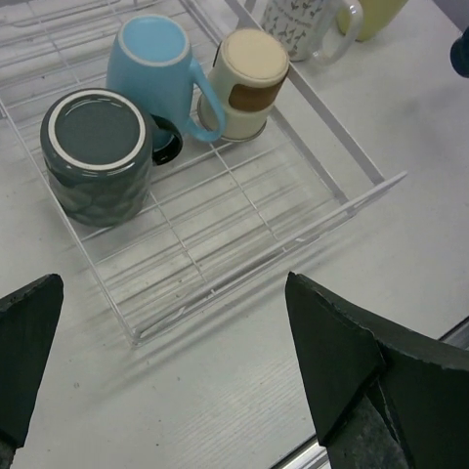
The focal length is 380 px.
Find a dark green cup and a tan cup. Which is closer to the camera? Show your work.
Dark green cup: pixel (96, 154), depth: about 27.3 cm
Tan cup: pixel (249, 69), depth: about 32.9 cm
Comparison: 27.3 < 32.9
Closer to the camera: dark green cup
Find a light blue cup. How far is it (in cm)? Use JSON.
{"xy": [161, 63], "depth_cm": 29.2}
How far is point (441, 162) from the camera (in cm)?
50.5
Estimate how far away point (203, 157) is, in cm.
44.5
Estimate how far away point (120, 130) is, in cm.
28.4
